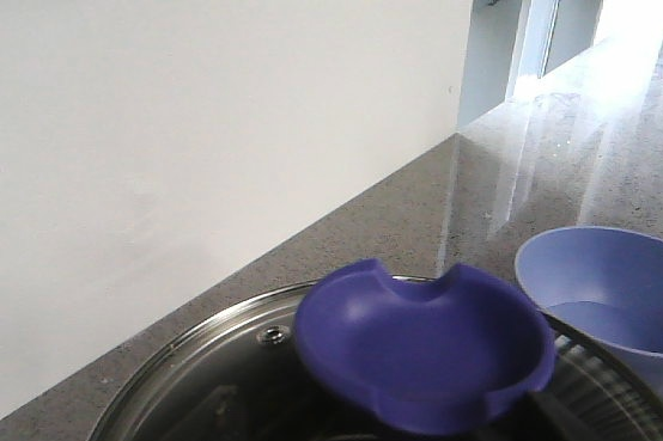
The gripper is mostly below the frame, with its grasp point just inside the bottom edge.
Input: how far r the fingers from the lighter blue bowl @ (648, 298)
1) 0.09m 2) 0.04m 3) 0.19m 4) 0.39m
Output: 4
